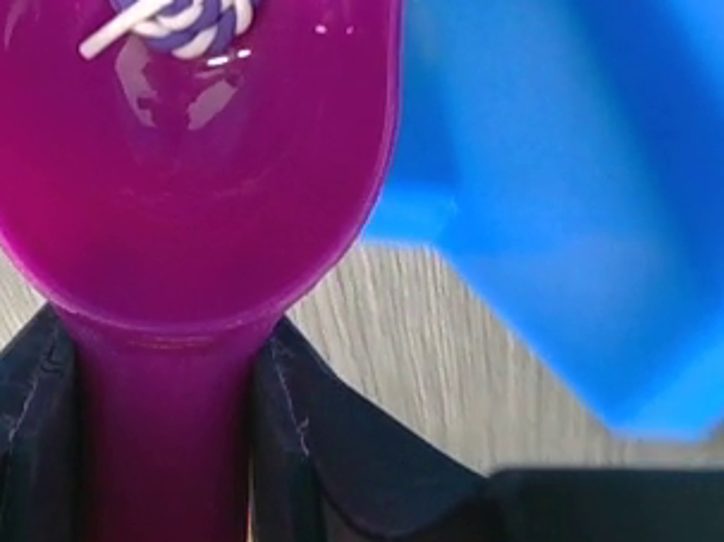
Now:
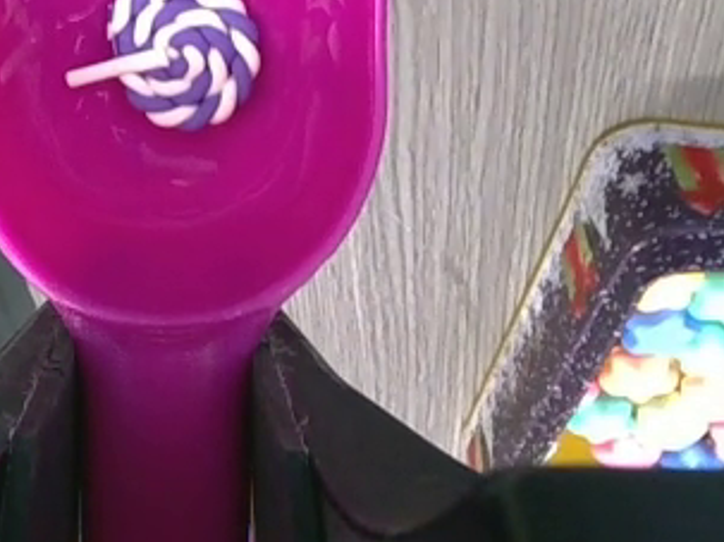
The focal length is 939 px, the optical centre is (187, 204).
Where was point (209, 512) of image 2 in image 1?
moved
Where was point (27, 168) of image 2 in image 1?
moved
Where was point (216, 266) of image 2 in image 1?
moved
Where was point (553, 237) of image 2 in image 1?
out of view
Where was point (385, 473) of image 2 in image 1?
on the gripper
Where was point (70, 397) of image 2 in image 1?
on the gripper
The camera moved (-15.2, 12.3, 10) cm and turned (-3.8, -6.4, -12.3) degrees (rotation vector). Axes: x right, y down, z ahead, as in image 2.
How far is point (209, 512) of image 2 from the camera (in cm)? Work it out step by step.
Match in image 1: it moved, so can't triangulate
Depth by eye ≈ 12.1 cm
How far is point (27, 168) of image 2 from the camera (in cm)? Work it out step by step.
Match in image 1: it moved, so can't triangulate
Depth by eye ≈ 12.6 cm
